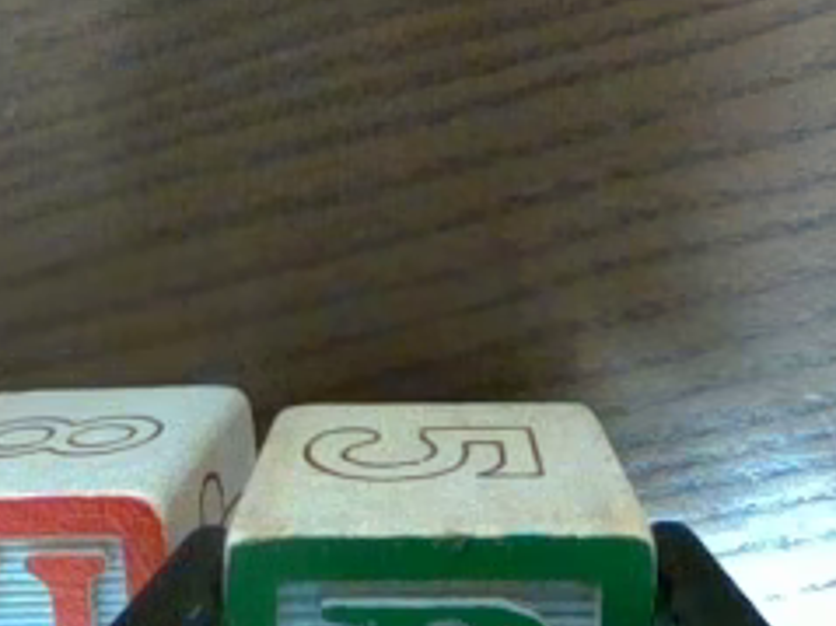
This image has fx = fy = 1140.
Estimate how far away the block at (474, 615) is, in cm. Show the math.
Physical size ≈ 2.8 cm
Endpoints: (225, 615), (648, 615)
Size in pixels = 648 - 225 = 423 px
Depth = focal length · physical size / size in pixels = 1140 · 2.8 / 423 = 7.5 cm
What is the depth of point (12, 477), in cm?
9.4
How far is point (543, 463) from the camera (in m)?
0.090
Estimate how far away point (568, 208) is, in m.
0.115
